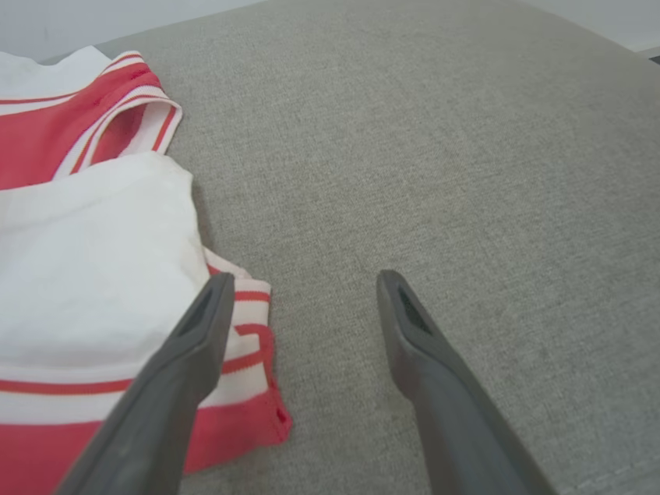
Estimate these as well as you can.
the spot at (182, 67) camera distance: 26.6 centimeters
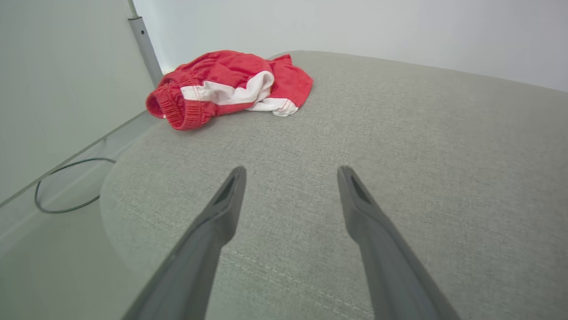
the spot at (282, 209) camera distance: 20.0 centimeters
